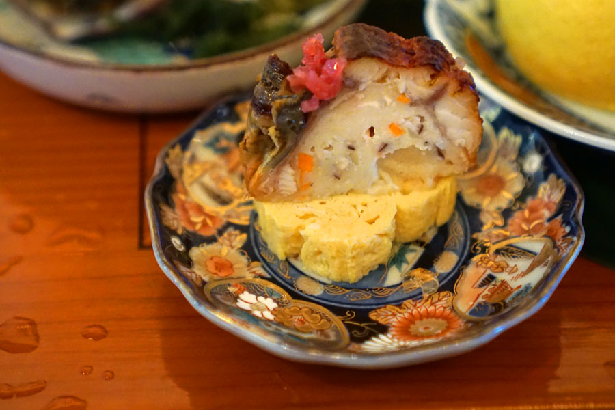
What size is the decorative ceramic plate at column 398, row 293 along its longest edge? Answer in centimetres. around 11.0 centimeters
What size is the grilled eel piece at column 363, row 121 along its longest edge? Answer in centimetres. around 6.2 centimeters
